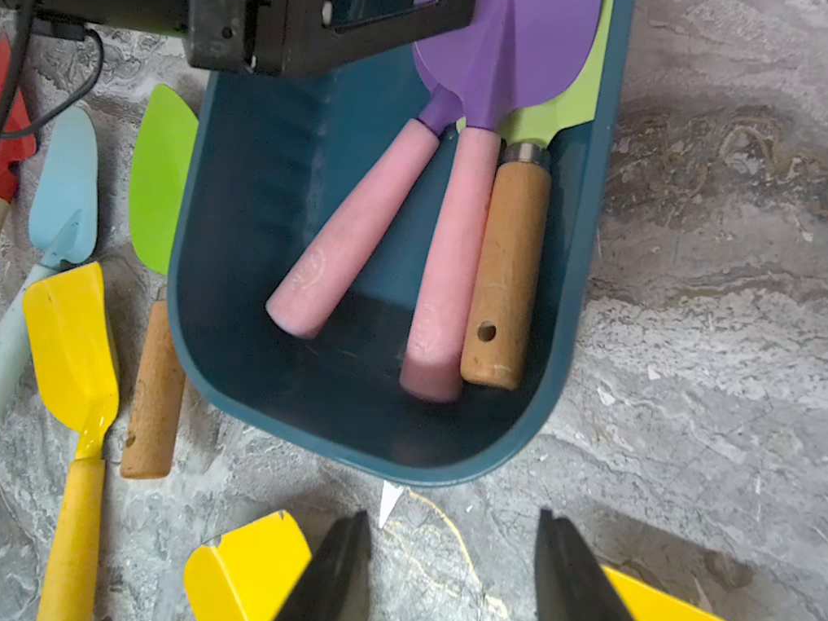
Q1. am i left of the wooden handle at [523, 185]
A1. Yes.

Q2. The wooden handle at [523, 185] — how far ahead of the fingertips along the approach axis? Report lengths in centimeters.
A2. Close to 13.3 cm.

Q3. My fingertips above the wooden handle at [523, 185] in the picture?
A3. No.

